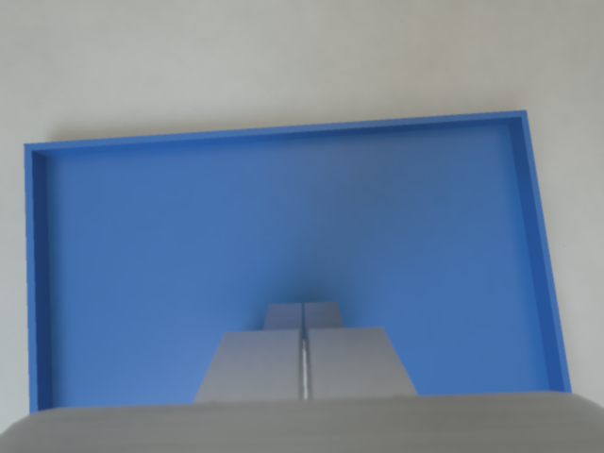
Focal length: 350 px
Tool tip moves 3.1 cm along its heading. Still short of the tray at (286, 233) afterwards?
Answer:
Yes.
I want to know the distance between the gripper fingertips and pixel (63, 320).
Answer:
Around 12.4 cm to pixel (63, 320).
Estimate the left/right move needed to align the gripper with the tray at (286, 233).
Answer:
It comes to 0.8 cm left.
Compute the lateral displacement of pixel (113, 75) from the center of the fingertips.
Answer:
10.1 cm left, more or less.
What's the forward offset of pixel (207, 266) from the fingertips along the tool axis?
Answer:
Still 5.1 cm.
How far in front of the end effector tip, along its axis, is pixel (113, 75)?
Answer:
7.8 cm from the fingertips.
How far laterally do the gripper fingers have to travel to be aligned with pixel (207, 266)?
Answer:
4.8 cm left.
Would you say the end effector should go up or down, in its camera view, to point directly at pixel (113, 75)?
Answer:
Camera frame says up.
